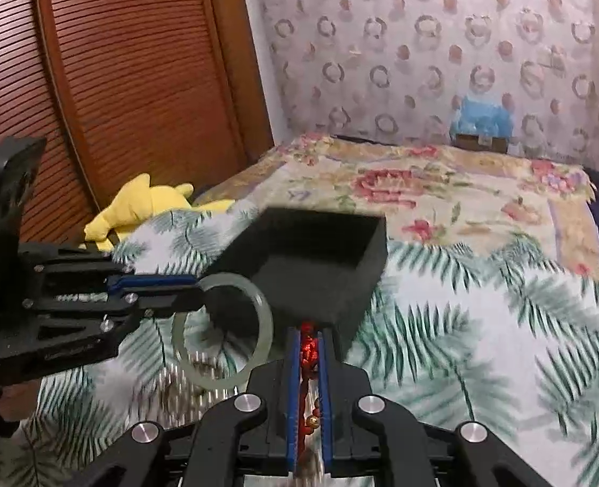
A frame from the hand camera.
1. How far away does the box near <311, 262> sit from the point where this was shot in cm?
The camera is separated from the box near <311, 262> by 34.8 cm.
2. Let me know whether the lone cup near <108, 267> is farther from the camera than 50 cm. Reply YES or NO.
There isn't a lone cup in this view.
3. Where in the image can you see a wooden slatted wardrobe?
<71, 59>
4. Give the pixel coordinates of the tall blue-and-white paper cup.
I can't find the tall blue-and-white paper cup in this picture.
